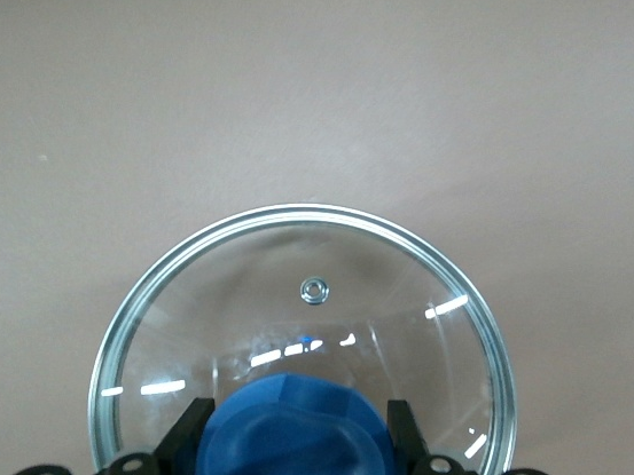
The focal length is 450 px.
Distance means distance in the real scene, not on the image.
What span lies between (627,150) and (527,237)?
81 millimetres

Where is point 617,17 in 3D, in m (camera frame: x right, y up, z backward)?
(0.181, 0.133, -0.266)

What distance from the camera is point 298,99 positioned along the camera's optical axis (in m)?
0.269

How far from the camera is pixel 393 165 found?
0.271 m

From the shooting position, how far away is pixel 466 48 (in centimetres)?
26.7

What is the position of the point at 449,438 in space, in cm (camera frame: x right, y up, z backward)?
(7.2, -11.0, -23.5)

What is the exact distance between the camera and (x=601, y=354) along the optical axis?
0.277 metres

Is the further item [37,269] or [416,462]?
[37,269]

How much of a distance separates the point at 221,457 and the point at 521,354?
22.0 cm

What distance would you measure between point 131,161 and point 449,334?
0.212 metres

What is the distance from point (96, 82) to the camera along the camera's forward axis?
26.9cm

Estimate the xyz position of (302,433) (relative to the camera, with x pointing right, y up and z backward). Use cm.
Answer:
(-0.4, -5.6, -12.5)

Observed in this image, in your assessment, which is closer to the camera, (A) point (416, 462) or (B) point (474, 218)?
(A) point (416, 462)

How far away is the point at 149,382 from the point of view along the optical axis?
221 mm

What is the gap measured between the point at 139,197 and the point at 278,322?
11.5 cm

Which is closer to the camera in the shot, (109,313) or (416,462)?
(416,462)

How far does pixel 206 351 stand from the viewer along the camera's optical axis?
0.765ft

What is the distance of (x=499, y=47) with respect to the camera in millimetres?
267

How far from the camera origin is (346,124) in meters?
0.270

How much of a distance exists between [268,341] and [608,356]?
21.7 centimetres

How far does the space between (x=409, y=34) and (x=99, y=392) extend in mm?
249
